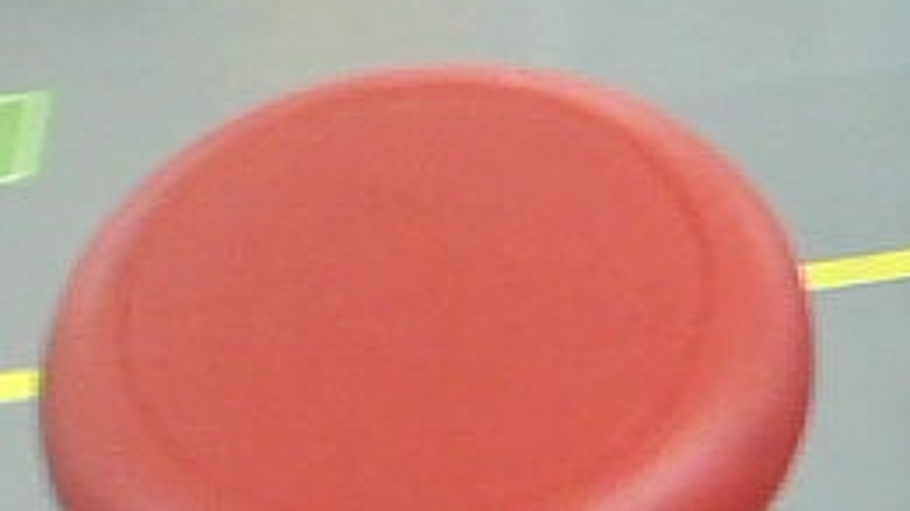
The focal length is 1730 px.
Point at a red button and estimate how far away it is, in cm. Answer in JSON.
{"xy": [432, 372], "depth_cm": 9.7}
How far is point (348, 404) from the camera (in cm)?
9.5
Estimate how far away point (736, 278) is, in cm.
10.2
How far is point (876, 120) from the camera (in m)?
2.308
